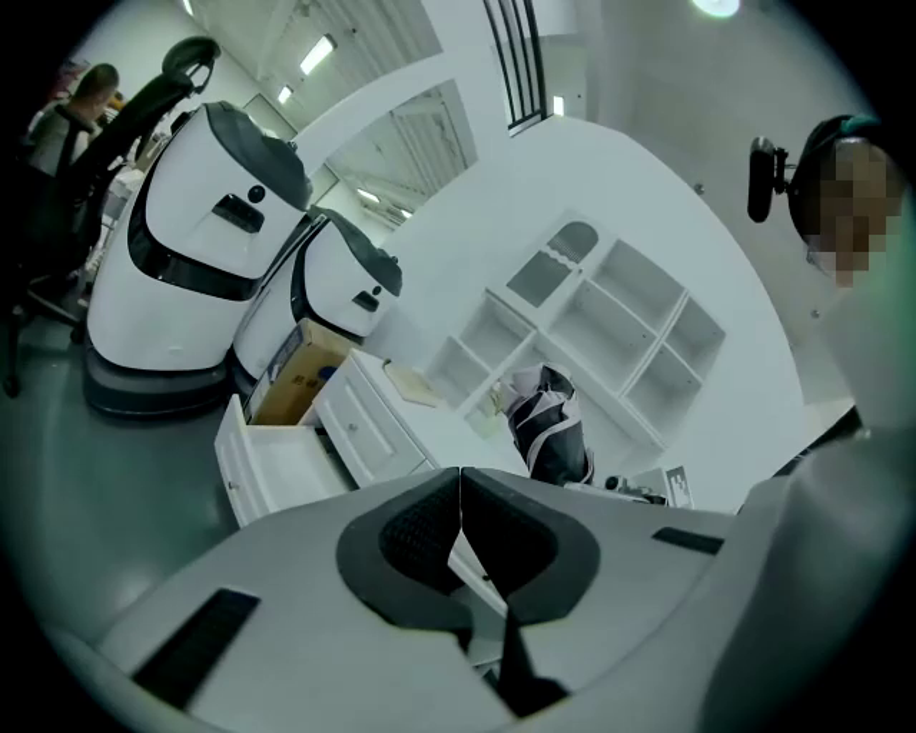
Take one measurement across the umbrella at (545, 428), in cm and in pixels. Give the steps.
Physical size ≈ 7.3 cm
Endpoints: (512, 437), (582, 420)
Size in pixels = √((582 − 512)² + (437 − 420)²) = 72 px
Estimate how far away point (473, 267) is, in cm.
131.7
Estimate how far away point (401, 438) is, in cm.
54.2
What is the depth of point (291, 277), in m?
0.78
